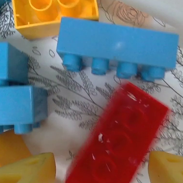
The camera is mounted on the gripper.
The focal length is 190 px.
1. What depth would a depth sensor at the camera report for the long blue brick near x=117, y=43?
98 mm
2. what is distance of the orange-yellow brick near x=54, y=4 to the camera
110 mm
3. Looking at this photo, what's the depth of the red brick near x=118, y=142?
96 mm
